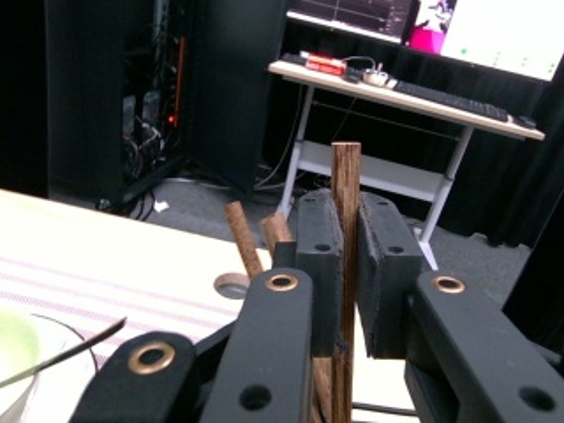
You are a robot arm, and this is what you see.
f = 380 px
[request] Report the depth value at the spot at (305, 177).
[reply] approximately 217.4 cm
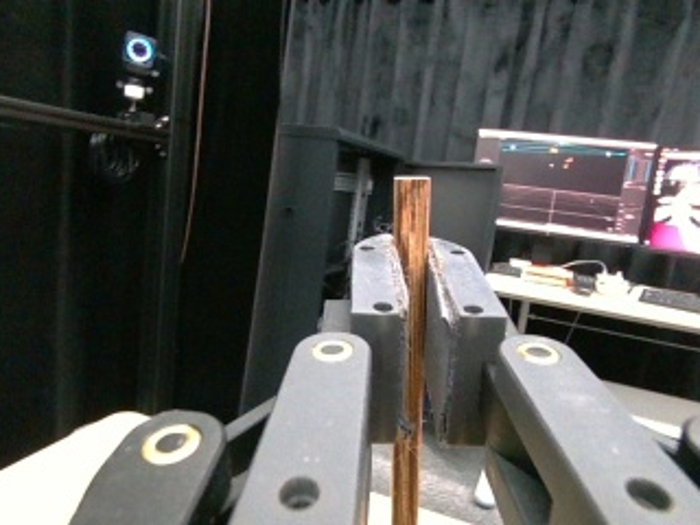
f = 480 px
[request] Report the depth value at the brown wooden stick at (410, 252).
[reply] approximately 10.0 cm
